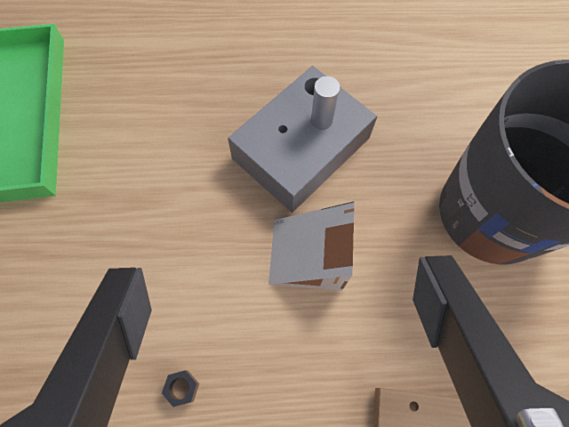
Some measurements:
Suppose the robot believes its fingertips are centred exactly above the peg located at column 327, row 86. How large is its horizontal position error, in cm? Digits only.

15.4

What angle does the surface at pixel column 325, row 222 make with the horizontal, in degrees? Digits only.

42

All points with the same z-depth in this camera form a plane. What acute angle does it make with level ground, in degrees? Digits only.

21

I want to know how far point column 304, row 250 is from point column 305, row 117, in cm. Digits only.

9.7

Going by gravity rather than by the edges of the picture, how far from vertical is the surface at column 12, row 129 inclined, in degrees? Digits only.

90

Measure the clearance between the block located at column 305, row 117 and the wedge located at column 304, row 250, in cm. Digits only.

0.7

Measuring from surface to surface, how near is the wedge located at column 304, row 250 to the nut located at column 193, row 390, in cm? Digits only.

7.6

